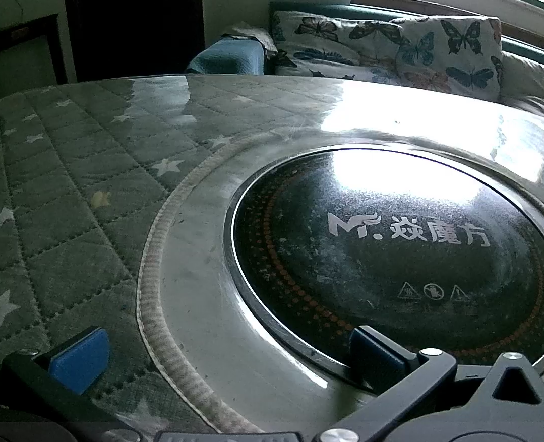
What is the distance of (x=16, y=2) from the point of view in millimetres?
1720

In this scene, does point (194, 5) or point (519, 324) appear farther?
point (194, 5)

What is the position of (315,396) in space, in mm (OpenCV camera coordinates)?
(19, 71, 141)

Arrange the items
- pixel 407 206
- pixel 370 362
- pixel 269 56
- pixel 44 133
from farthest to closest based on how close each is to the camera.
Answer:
pixel 269 56
pixel 44 133
pixel 407 206
pixel 370 362

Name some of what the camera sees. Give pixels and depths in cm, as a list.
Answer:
- round inset cooktop (405, 259): 21.1 cm

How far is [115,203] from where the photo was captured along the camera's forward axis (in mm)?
244

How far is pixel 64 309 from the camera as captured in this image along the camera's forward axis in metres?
0.17

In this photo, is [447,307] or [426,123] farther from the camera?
[426,123]

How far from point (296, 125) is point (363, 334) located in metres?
0.26

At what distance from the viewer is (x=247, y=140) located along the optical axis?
1.071 feet

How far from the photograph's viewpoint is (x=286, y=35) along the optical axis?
1.61 meters

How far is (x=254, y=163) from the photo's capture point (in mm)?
295

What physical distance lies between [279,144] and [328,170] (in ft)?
0.19

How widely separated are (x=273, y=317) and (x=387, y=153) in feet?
0.68

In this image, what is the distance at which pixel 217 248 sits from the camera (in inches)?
8.36

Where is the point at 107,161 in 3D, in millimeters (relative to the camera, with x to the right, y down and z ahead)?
(-138, -52, 295)

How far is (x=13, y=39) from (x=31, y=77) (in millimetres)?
371

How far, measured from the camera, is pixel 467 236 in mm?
230
